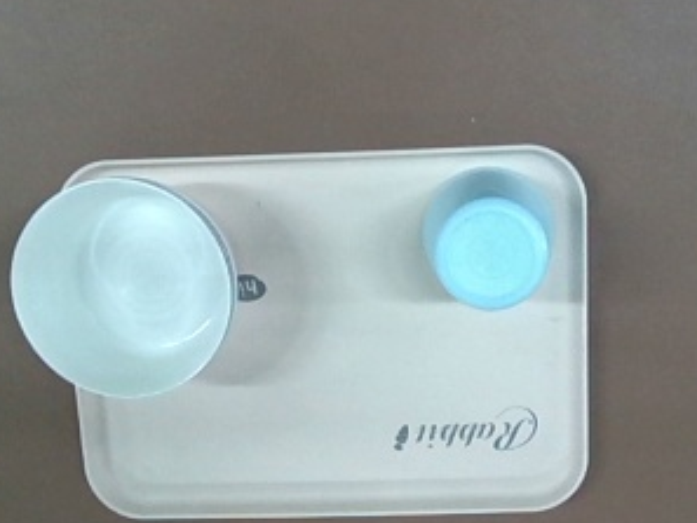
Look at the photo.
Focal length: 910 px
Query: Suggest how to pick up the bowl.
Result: Grip it by the rim
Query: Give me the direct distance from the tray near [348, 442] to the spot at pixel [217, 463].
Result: approx 8.3 cm
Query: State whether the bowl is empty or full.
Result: Empty
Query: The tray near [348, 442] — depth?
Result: I'd estimate 55.4 cm.
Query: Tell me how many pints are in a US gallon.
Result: There are 8 pints in a US gallon.
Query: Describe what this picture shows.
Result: A pale tray with the word "Rabbit" printed on it sits on a brown surface, holding a white bowl on the left and a light blue cup on the right.
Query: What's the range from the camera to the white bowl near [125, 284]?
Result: The depth is 53.4 cm.
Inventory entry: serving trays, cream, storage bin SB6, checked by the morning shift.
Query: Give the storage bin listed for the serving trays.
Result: The serving trays are listed in storage bin SB6.
